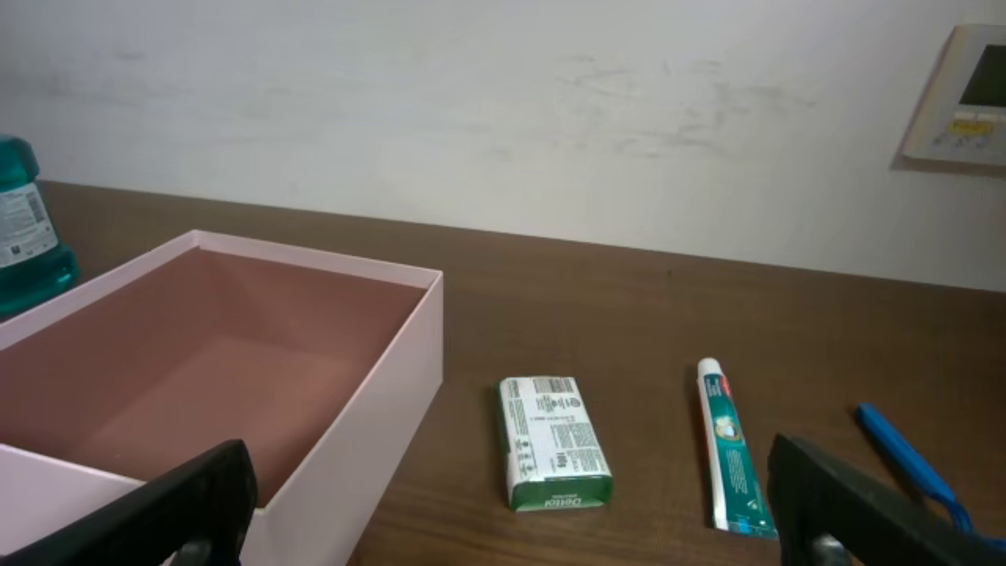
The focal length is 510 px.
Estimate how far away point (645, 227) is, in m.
0.612
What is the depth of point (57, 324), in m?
0.283
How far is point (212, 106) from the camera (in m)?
0.619
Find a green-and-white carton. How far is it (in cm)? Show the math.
Location: (557, 466)
Opposite edges: (505, 446), (594, 438)
Apparent size = √((594 - 505)² + (446 - 438)²) = 89 px
Real size ≈ 5.3 cm
Distance = focal length · real size / apparent size = 510 · 5.3 / 89 = 30.4 cm
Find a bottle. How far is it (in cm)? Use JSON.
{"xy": [36, 258], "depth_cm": 44.2}
